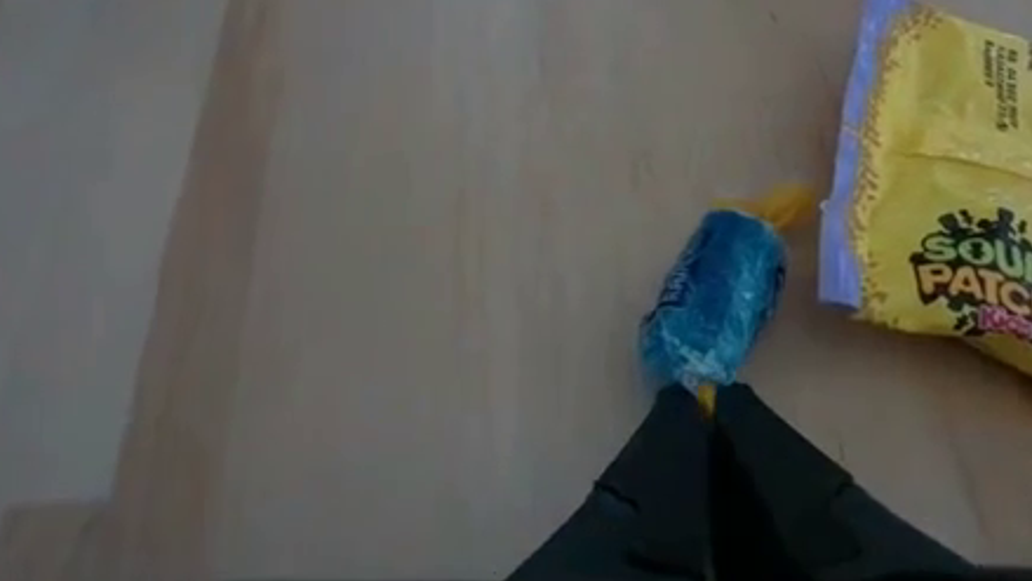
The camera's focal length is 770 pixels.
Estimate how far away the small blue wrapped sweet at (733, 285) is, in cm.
11.5
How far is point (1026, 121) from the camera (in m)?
0.134
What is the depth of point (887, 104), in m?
0.133
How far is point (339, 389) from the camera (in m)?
0.115
